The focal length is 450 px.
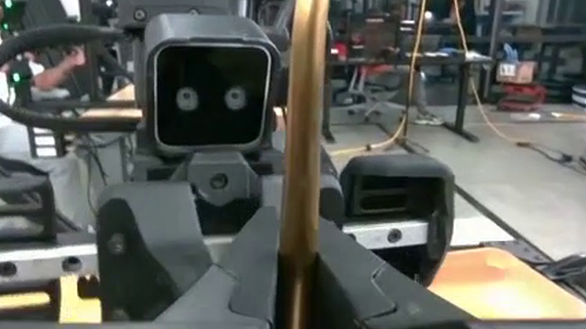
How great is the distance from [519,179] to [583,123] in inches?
78.13

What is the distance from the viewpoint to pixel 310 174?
0.271 feet

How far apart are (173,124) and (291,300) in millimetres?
105

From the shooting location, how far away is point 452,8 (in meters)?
4.689

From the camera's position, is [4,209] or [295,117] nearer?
[295,117]

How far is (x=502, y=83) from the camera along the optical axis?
5.220 metres

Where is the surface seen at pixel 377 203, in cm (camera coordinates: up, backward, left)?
(-1.5, -17.9, -3.2)

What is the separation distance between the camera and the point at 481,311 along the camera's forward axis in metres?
0.515

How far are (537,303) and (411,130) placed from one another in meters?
4.416

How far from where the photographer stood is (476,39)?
484.1 cm

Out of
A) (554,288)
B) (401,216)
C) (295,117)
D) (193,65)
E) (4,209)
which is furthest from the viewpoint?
(554,288)

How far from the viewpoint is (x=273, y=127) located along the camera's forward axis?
0.183 m

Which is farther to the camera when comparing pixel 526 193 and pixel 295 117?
pixel 526 193

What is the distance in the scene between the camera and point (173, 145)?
17.2 centimetres

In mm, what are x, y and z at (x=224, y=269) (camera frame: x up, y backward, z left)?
(-17, -74, 12)

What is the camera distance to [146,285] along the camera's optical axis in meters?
0.132

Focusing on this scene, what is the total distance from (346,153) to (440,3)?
1.998 metres

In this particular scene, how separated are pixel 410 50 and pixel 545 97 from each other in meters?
2.030

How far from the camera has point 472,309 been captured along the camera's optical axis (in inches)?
20.33

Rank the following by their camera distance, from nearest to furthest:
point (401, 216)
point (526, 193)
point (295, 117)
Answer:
point (295, 117)
point (401, 216)
point (526, 193)

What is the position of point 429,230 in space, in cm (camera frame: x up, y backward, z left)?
(-2.6, -18.7, -5.4)

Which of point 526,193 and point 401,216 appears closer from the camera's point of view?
point 401,216

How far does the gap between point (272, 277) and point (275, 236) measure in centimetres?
1.7
